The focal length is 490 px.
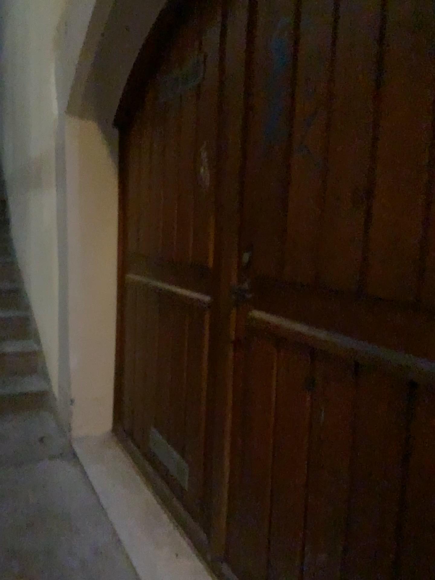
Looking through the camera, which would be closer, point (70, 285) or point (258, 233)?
point (258, 233)

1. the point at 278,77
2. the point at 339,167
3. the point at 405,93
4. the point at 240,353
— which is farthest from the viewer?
the point at 240,353

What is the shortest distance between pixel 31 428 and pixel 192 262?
1.63m

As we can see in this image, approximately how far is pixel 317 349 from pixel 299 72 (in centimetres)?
71

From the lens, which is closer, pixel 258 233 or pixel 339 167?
pixel 339 167

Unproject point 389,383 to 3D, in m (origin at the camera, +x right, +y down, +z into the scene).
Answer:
(0.36, 0.20, 1.00)

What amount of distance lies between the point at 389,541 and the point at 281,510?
0.38 meters

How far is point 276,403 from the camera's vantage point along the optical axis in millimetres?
1356

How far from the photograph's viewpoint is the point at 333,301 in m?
1.17

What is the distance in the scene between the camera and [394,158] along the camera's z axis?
988 millimetres

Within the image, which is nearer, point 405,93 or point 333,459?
point 405,93

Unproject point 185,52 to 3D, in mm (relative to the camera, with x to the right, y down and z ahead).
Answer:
(-117, -882, 1855)

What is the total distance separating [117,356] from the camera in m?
2.69

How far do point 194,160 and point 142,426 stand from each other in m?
1.28

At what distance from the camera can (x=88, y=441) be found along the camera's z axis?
2.61 metres

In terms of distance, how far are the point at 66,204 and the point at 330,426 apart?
1919mm

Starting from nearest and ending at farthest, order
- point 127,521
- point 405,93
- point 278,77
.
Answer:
point 405,93
point 278,77
point 127,521

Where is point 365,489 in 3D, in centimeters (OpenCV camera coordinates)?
(32, 45, 107)

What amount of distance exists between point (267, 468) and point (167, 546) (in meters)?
0.69

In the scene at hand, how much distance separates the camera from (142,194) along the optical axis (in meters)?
2.29

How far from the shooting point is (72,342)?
2559 millimetres

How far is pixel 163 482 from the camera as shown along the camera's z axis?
2090mm

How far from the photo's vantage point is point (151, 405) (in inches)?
88.1
